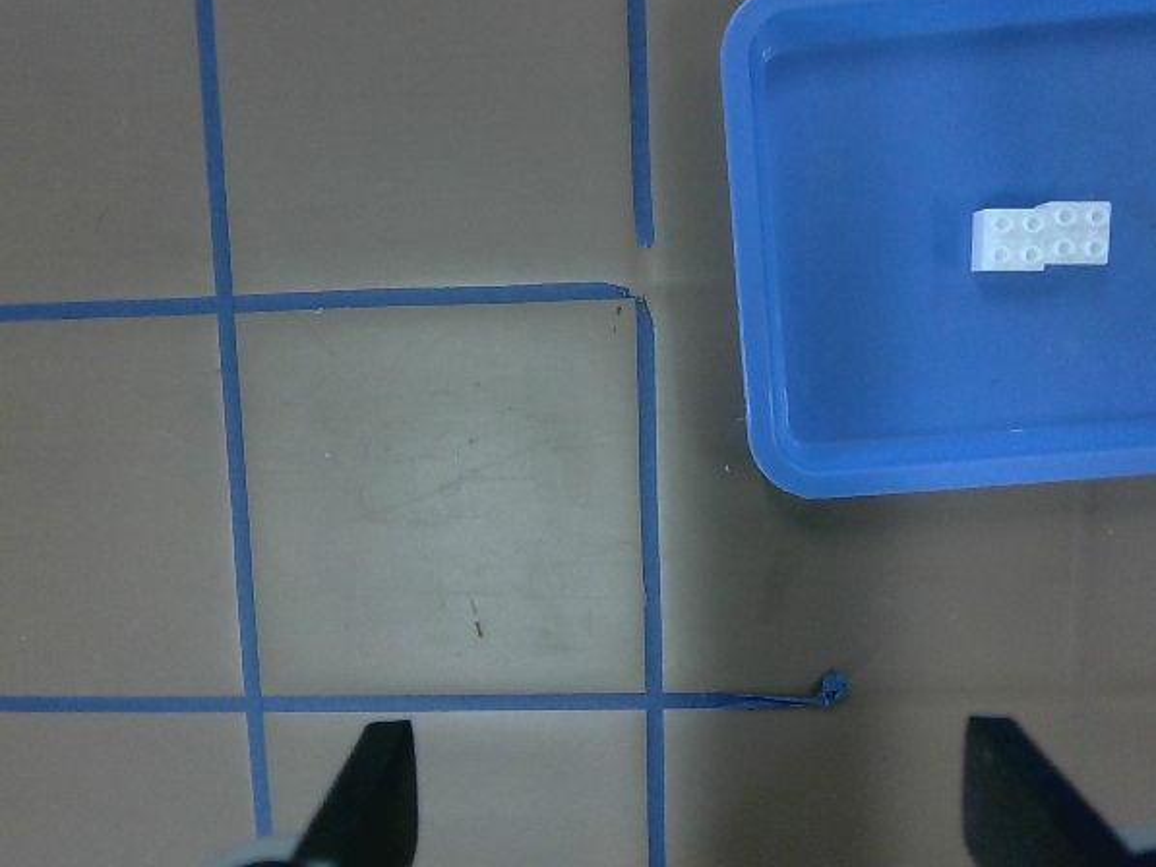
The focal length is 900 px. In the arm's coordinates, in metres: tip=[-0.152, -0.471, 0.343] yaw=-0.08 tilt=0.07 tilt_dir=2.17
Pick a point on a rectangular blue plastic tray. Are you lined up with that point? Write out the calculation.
Rectangular blue plastic tray: at (901, 101)
Going straight down, the gripper lands at: (678, 469)
Gap right in the picture ≈ 0.124 m
Gap up in the picture ≈ 0.199 m
Picture right, in the arm's axes = (cos(yaw), sin(yaw)) = (cos(-0.08), sin(-0.08)) = (0.997, -0.080)
Picture up, in the arm's axes = (-sin(yaw), cos(yaw)) = (0.080, 0.997)
Move = gap right × picture right + gap up × picture up = 0.124 × (0.997, -0.080) + 0.199 × (0.080, 0.997) = (0.140, 0.188) m
Target = tip + move = (-0.152, -0.471) + (0.140, 0.188) = (-0.012, -0.283) m
Length of the move = √(0.140² + 0.188²) = 0.234 m
Lined up (within 0.02 m)? 0.234 ≥ 0.02, so no
